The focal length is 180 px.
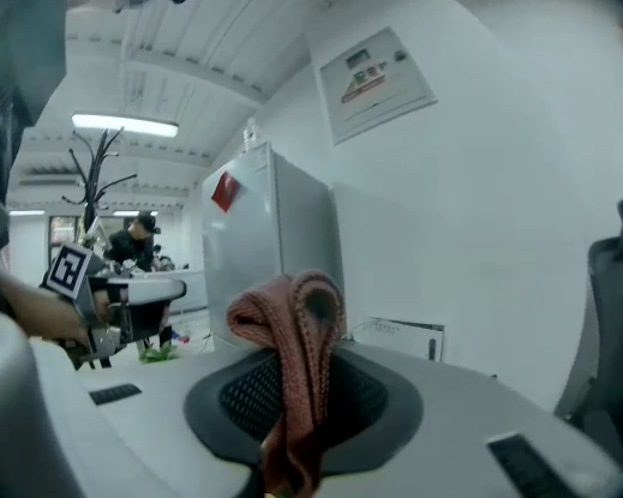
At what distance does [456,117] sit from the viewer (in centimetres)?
44.0

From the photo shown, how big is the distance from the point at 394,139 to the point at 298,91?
1.212m

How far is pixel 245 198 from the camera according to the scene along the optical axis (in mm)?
677

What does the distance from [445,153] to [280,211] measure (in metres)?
0.623

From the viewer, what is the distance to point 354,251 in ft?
2.473

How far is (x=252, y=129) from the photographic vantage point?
0.686m

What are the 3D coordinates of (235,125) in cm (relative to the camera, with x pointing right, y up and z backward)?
(-101.8, 167.7, -205.4)

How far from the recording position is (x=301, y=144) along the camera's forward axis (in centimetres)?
123.5

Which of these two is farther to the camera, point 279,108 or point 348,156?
point 279,108

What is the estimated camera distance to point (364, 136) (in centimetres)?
68.8

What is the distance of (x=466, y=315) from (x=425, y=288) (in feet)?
0.540

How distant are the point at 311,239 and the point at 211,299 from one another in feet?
1.967

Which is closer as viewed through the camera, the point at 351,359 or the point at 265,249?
the point at 351,359

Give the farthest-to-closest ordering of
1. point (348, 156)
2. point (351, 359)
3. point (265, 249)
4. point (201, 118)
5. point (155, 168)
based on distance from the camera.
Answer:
point (155, 168) → point (201, 118) → point (348, 156) → point (265, 249) → point (351, 359)

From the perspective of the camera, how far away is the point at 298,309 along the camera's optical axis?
86 millimetres

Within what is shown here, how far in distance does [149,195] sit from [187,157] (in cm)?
168.9

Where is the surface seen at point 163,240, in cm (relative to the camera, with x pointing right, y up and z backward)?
(-360.6, 19.8, -368.0)

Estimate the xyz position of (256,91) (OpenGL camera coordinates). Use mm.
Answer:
(-598, 1729, -1560)

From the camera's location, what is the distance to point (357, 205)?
737mm

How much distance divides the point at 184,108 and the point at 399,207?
256.5 cm

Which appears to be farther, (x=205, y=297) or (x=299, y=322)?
(x=205, y=297)

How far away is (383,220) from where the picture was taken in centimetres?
66.4

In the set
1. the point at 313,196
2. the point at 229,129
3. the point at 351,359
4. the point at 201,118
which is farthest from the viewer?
the point at 229,129
